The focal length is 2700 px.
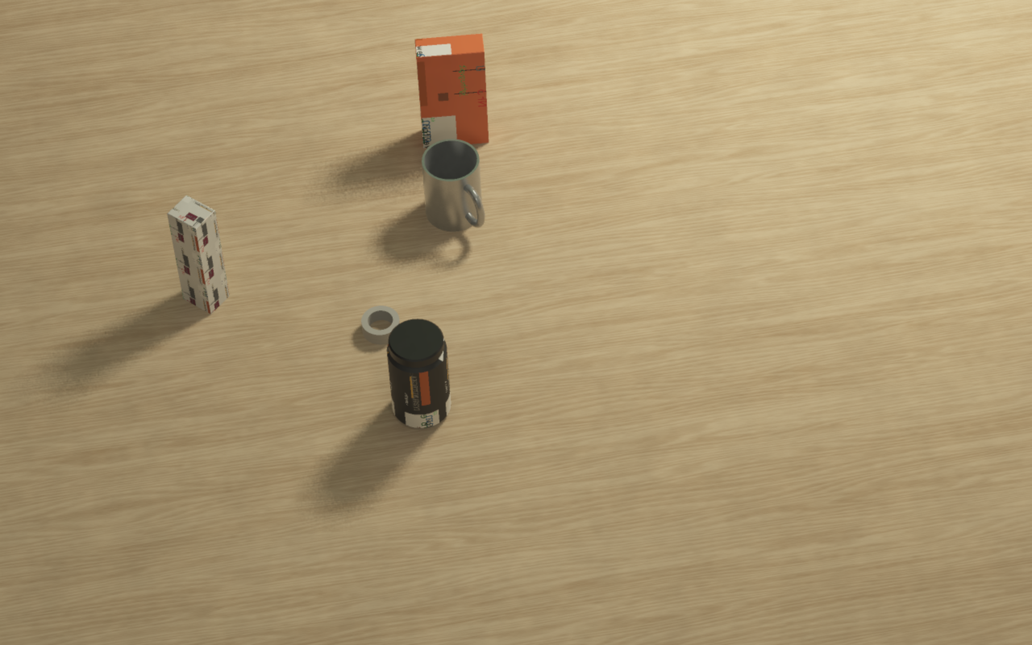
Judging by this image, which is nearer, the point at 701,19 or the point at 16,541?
the point at 16,541

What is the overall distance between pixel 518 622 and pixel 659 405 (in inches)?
14.18

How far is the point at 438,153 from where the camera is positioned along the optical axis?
3.495 metres

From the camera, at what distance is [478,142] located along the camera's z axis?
3.609m

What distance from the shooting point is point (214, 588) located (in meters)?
3.169

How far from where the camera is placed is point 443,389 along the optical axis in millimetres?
3270

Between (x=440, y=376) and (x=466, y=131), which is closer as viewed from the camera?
(x=440, y=376)

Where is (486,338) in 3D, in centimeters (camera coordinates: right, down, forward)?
(-3.7, 2.0, 339.8)

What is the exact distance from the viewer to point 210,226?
3.334m

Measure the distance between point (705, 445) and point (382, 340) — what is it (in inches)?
17.02

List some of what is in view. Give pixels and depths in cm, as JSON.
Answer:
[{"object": "box", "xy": [198, 254], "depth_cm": 334.7}]

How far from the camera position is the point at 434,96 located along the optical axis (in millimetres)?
3534

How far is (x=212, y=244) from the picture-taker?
3.358m

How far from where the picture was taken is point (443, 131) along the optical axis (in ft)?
11.767

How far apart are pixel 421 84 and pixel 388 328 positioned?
345mm

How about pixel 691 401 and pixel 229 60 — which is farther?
pixel 229 60

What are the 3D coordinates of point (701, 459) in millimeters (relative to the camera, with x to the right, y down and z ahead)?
(225, 167, 3268)
